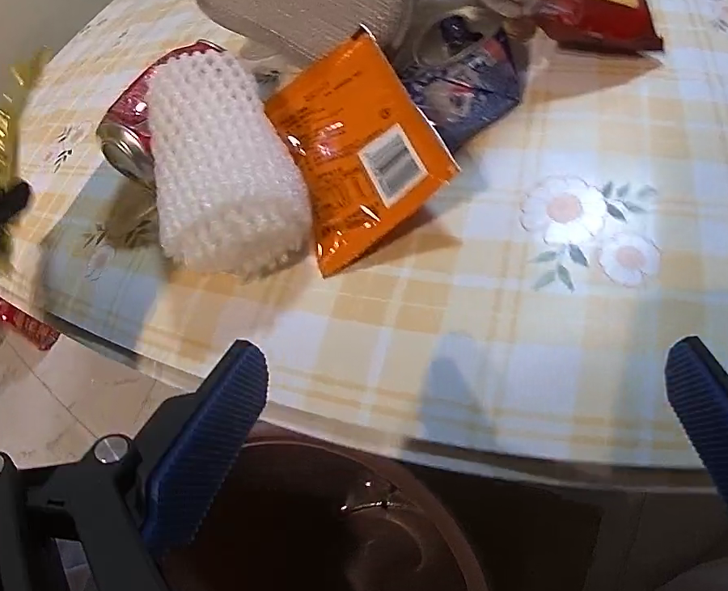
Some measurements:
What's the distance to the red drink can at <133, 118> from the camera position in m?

Approximately 0.257 meters

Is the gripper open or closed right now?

It's open.

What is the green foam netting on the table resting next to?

The foam netting is white, not green; it's beside a can and an orange packet.

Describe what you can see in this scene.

An open gripper with blue ribbed fingers is facing a table covered with a checked, flowered cloth. Near the far side of the table are a white foam net, a drink can, an orange packet with a barcode, a crumpled blue wrapper and some other packaging. A brown round container sits below the table's near edge.

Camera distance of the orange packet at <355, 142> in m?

Approximately 0.236 meters

